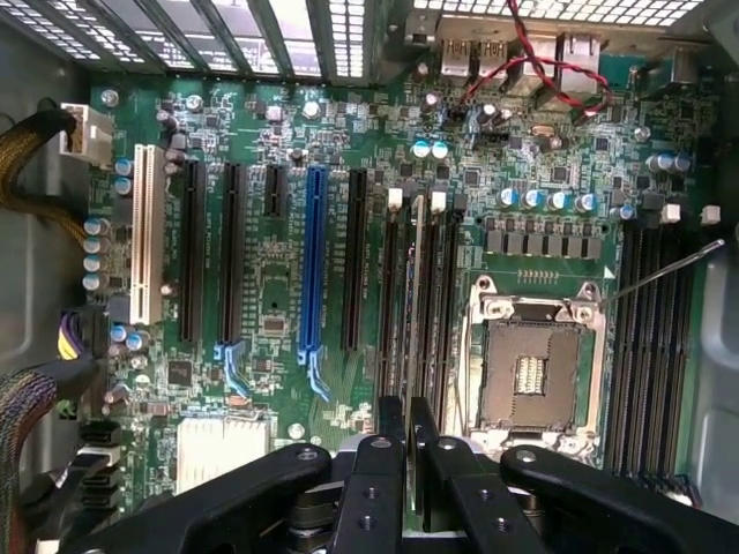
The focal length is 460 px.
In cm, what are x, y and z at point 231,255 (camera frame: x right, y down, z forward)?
(-6.8, -1.3, 22.6)

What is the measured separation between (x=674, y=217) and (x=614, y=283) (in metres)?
0.042

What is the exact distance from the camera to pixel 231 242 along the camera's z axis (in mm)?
225

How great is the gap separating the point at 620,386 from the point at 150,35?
27.7 cm

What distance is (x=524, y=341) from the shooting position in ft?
0.775

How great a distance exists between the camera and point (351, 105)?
0.229 meters

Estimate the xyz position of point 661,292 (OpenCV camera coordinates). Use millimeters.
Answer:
(153, 5, 236)

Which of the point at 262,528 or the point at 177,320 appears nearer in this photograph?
the point at 262,528

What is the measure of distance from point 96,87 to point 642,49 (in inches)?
10.45

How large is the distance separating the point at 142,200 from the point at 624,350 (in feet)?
0.832

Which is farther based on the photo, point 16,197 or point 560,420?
point 560,420

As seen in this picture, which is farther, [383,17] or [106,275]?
[106,275]

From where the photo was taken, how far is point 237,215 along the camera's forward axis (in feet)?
0.735

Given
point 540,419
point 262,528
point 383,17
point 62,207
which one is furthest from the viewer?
point 540,419

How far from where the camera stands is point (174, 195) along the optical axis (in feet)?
0.749

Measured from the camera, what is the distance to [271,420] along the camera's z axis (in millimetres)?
238

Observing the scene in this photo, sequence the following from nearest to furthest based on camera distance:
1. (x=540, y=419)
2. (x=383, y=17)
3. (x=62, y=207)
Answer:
(x=383, y=17) < (x=62, y=207) < (x=540, y=419)

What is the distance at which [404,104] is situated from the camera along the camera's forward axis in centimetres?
23.0

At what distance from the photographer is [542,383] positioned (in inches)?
9.43

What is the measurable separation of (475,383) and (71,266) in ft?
0.700

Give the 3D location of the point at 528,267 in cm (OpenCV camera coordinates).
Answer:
(8.3, -0.8, 23.6)

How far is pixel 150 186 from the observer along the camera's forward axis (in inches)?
8.43

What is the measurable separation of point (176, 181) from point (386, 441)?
17.6 centimetres
